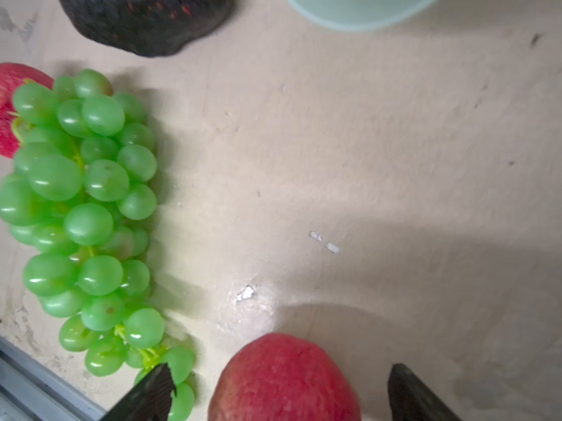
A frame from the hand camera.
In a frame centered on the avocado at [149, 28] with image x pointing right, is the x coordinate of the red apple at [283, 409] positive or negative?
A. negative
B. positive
B
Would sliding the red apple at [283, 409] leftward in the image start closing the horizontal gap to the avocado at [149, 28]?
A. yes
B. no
A
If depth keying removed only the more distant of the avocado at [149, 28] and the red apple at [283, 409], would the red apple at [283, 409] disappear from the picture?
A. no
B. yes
A
